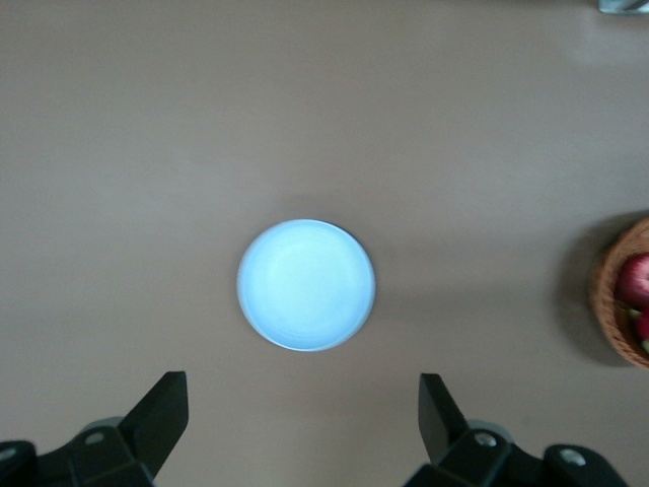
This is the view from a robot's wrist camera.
If a printed copy of the photo were rotated by 180 degrees twice, where would the apple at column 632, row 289 be, right or left?
Right

To tow the apple toward the nearer side edge of the picture, do you pull it right?
Yes

